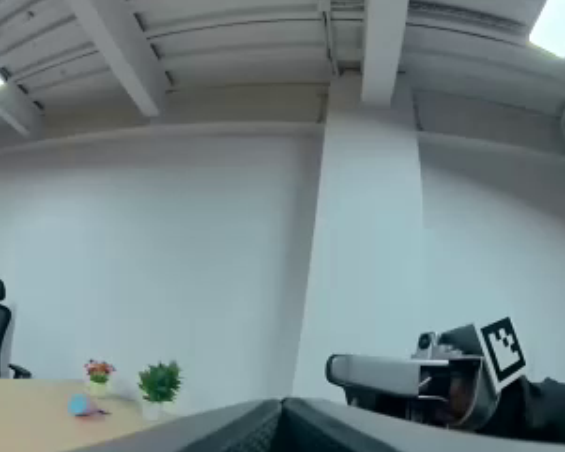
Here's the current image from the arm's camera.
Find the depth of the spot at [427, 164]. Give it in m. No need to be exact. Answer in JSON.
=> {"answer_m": 2.4}
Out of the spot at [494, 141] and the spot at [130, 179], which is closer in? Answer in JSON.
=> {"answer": "spot at [494, 141]"}
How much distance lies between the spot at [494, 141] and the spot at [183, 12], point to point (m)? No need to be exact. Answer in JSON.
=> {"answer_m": 3.1}
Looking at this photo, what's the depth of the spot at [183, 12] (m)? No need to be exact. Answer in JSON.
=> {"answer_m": 2.2}
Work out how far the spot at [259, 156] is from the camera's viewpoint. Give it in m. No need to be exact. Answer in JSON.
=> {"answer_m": 2.7}
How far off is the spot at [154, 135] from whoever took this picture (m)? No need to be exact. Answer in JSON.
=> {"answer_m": 3.0}
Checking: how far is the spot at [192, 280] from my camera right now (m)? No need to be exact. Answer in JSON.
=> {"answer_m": 2.2}
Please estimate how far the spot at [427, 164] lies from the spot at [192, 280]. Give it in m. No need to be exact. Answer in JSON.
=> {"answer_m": 2.3}
